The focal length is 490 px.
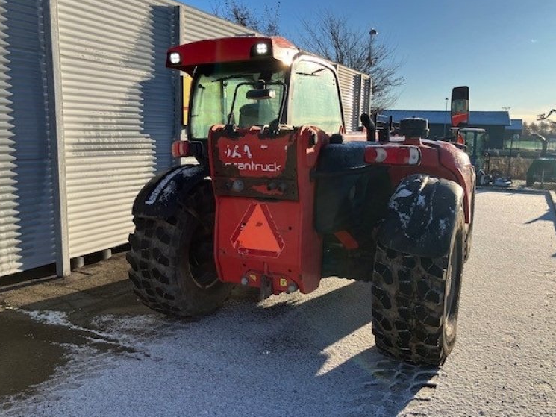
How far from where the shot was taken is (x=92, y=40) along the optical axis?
20.0ft

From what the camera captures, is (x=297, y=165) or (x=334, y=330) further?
(x=334, y=330)

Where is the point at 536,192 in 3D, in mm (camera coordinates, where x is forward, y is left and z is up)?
(16264, -8505, 542)

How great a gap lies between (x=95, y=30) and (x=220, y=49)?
2997mm

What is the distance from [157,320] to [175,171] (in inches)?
53.1

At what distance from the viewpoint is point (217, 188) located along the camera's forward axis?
374 cm

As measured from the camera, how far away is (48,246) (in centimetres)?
565

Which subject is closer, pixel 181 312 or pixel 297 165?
pixel 297 165

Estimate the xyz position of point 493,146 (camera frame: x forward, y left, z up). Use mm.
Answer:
(47419, -20722, 5955)

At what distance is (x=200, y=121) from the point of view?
466 cm

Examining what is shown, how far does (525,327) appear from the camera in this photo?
14.5ft

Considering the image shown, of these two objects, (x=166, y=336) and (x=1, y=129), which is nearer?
(x=166, y=336)

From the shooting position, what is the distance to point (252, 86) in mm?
4229

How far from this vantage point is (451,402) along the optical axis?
3.12 metres

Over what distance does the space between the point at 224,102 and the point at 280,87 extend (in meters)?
0.73

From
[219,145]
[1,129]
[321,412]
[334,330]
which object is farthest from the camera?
[1,129]

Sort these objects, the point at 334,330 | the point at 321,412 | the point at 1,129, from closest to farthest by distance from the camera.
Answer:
the point at 321,412, the point at 334,330, the point at 1,129

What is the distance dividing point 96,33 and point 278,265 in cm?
426

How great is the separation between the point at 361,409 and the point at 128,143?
503 centimetres

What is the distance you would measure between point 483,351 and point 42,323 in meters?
3.74

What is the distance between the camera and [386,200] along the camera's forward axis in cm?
423

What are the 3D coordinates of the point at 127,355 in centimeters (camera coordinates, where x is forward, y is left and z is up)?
(372, 114, -111)

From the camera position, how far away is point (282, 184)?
350 centimetres
